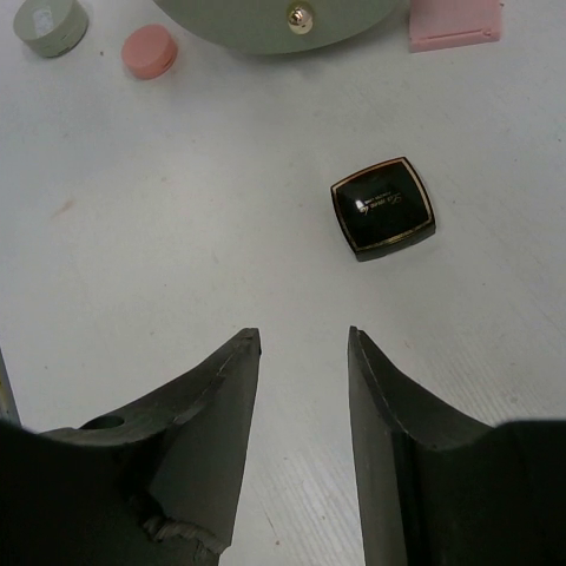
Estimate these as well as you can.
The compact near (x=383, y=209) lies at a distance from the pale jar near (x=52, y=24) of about 44 centimetres.
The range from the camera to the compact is 34 centimetres.
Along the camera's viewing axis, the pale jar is 49 centimetres out.
